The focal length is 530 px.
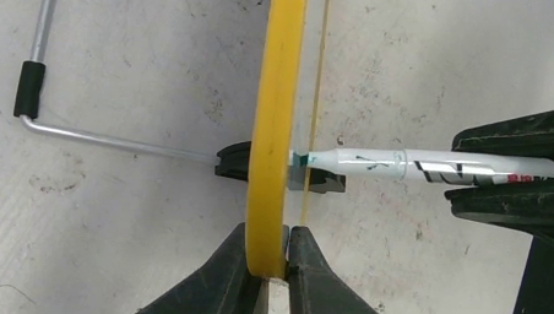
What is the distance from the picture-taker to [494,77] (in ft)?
1.31

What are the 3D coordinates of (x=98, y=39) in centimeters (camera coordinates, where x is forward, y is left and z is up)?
(27.5, 9.1, 6.0)

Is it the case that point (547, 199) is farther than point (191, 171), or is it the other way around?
point (191, 171)

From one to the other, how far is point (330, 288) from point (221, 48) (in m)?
0.23

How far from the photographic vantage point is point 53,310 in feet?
0.80

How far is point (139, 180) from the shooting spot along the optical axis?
27.1cm

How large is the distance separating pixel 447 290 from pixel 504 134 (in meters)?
0.21

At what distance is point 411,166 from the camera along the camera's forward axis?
6.16 inches

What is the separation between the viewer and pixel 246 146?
27.4 centimetres

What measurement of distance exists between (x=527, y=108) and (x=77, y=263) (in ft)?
1.12

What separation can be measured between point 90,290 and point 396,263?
18.2 cm

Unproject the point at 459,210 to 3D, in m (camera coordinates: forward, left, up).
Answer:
(0.166, -0.058, -0.017)

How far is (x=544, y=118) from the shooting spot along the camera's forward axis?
0.16 metres

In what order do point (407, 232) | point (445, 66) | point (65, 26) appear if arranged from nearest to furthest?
point (65, 26) → point (407, 232) → point (445, 66)

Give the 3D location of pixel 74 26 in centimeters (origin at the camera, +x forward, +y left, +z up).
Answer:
(27.1, 10.2, 6.5)

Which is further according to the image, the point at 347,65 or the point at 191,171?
the point at 347,65

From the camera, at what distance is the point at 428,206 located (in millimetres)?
349

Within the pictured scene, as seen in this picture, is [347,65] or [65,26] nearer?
[65,26]

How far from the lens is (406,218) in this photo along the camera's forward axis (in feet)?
1.11

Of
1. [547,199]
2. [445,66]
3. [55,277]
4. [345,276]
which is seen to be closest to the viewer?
[547,199]

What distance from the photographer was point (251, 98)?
306 mm

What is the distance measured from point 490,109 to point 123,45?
0.868 feet

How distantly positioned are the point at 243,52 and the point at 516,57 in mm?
234
